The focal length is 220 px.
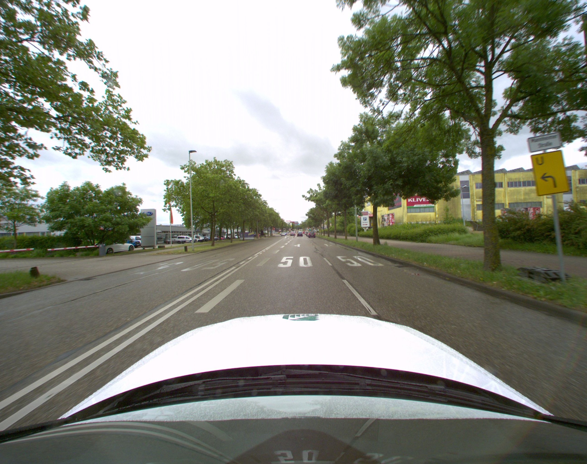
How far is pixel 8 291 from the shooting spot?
24.0 ft

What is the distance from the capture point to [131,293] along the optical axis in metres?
6.00

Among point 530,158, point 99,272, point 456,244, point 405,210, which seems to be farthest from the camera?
point 405,210

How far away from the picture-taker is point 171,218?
31.0 meters

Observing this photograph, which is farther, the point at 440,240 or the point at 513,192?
the point at 513,192

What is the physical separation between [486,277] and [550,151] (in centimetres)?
312

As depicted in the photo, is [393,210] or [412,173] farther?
[393,210]

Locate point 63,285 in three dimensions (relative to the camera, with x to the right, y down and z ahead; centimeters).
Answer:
(-897, 206, 840)

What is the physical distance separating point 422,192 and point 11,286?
1875 centimetres

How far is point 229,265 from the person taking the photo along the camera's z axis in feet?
33.4

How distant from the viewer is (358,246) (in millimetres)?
18716

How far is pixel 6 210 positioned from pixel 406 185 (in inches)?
1332

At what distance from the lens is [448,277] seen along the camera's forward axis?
22.8ft

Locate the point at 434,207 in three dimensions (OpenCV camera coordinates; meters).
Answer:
(28.38, -4.72, 45.51)

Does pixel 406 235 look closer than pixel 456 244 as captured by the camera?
No

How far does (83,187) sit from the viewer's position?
20.4 m

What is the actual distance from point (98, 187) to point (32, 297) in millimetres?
17867

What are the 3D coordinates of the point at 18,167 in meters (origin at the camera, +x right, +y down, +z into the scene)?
(-10.87, -2.42, 8.55)

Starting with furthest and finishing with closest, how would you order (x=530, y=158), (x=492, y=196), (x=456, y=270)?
1. (x=456, y=270)
2. (x=492, y=196)
3. (x=530, y=158)

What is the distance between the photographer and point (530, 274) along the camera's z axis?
5.17m

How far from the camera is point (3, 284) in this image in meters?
7.62

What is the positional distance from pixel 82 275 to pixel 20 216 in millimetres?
14889

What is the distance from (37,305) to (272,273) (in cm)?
633
